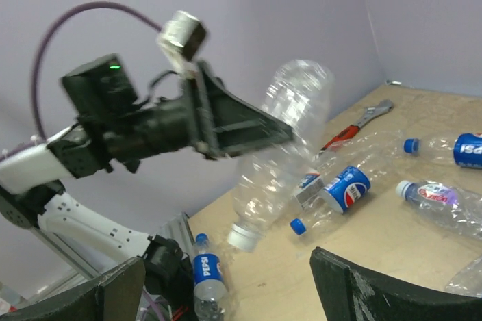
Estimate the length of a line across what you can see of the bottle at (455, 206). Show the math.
Actual size ≈ 6.4 cm
Opposite edges: (448, 229), (462, 189)
Size in the image = √((462 - 448)² + (229 - 189)²) = 42 px
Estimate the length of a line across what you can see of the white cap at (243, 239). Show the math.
Actual size ≈ 3.1 cm
Opposite edges: (229, 233), (256, 244)
Size in the image = √((256 - 229)² + (244 - 233)²) = 29 px
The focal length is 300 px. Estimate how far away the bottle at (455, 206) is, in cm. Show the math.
Depth = focal length · actual size / size in the image = 300 · 6.4 / 42 = 45.7 cm
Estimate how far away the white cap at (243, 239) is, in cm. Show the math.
Depth = focal length · actual size / size in the image = 300 · 3.1 / 29 = 32.1 cm
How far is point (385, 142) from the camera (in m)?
0.659
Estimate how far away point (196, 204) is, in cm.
87.7
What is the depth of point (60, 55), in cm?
64.2
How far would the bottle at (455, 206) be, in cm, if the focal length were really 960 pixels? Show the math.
Depth = focal length · actual size / size in the image = 960 · 6.4 / 42 = 146.3 cm
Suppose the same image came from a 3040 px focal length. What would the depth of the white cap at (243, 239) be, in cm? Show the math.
Depth = focal length · actual size / size in the image = 3040 · 3.1 / 29 = 325.0 cm
